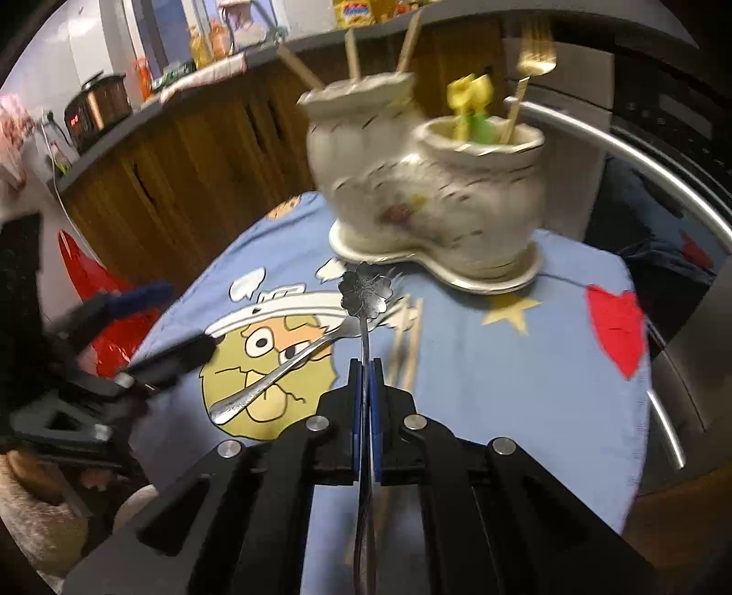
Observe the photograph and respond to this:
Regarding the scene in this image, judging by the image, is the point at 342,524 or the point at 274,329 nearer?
the point at 342,524

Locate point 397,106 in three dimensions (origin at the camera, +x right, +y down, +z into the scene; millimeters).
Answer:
(22, -123, 147)

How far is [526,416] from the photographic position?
13.8 centimetres

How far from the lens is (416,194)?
0.166m

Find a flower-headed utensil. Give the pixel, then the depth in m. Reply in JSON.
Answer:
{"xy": [366, 290], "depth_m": 0.139}

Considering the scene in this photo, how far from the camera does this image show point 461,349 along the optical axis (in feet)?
0.592

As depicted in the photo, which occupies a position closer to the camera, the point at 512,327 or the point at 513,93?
the point at 512,327

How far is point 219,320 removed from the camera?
0.246 metres

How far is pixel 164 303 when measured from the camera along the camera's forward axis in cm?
18.0

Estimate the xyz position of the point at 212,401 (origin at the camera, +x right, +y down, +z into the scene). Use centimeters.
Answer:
(-11.7, 7.9, 18.8)

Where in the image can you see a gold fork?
(532,64)

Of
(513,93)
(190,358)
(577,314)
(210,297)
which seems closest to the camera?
(190,358)

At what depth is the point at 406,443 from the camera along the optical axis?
75mm

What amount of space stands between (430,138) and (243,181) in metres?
0.786

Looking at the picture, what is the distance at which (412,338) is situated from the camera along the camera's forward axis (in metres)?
0.195

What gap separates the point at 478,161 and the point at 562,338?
0.444ft

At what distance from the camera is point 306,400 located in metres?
0.179

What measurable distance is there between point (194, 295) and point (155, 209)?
28.10 inches

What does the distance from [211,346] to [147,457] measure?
0.163m
